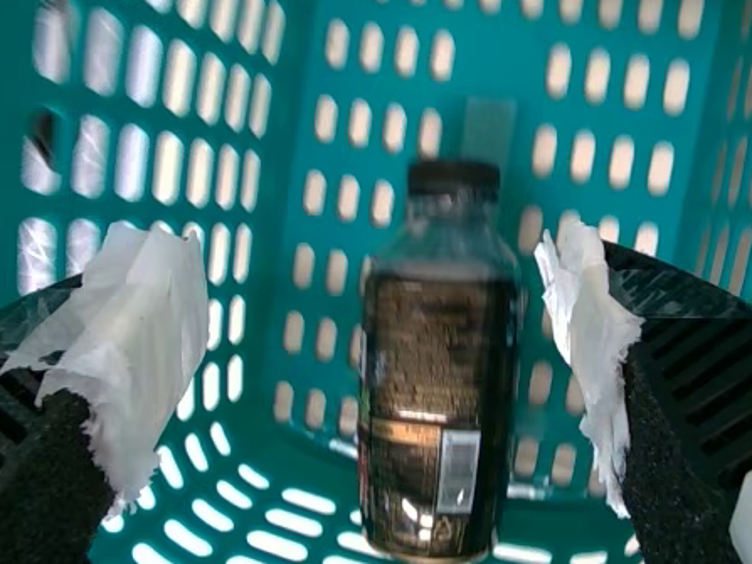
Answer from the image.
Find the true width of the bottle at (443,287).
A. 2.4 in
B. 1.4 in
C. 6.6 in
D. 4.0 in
A.
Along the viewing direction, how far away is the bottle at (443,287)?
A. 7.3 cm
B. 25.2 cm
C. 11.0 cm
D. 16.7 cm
B.
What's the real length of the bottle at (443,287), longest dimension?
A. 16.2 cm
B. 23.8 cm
A.
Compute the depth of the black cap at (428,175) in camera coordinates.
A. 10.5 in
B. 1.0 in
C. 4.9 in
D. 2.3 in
A.
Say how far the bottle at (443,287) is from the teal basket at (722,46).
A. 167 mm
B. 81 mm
A.
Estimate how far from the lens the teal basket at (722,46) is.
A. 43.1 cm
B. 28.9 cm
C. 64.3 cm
B.
